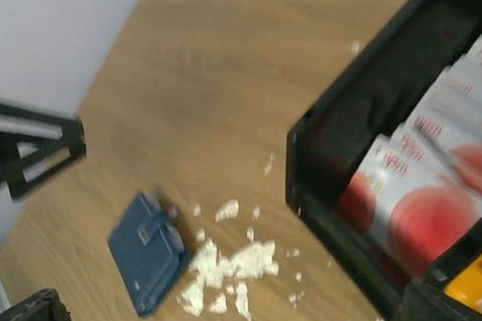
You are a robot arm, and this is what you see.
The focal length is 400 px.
### Panning which way, right or left, would be a mistake if you want the card holder at (150,255) centred in the shot?
A: right
B: left
A

### If the image is split into two equal columns numbered 0 and 1 from the left, which holds the card holder at (150,255), column 0 or column 1?
A: column 0
B: column 1
A

